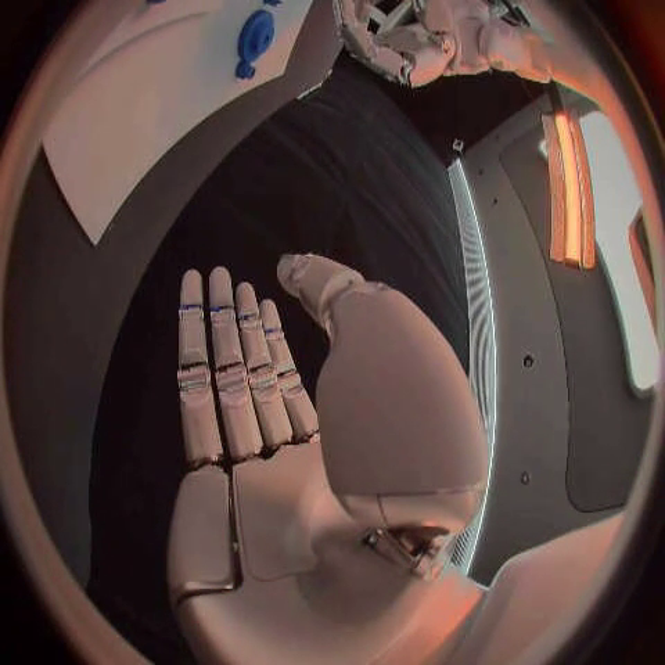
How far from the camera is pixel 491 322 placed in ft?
4.356

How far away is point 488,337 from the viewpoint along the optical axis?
1.316 metres

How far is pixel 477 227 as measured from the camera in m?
1.611

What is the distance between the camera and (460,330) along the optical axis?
1.328 meters
